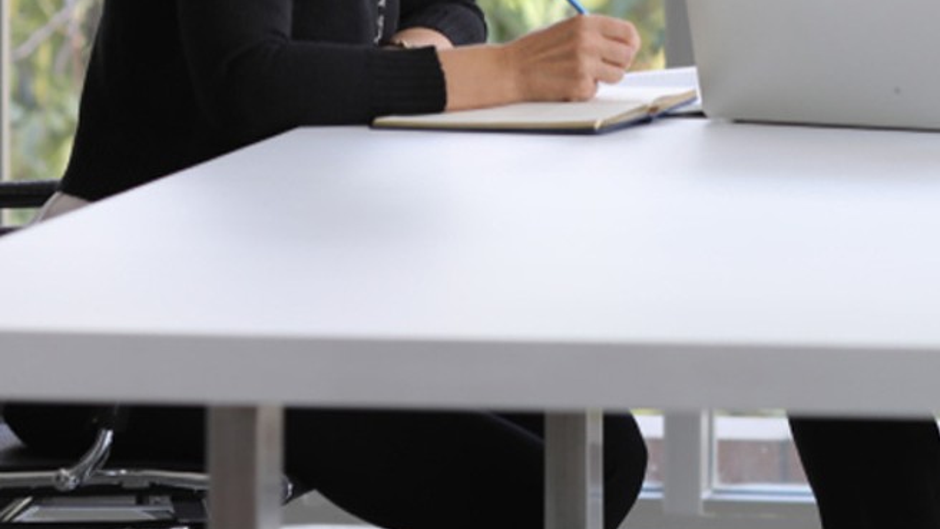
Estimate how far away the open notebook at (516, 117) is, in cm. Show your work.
Endpoints: (376, 127), (692, 82)
Physical size: about 26.8 cm
Size in the image = sqrt((692 - 376)^2 + (127 - 82)^2) = 319 px
Focal length: about 6540 px
Distance = focal length * physical size / size in the image = 6540 * 26.8 / 319 = 549.4 cm
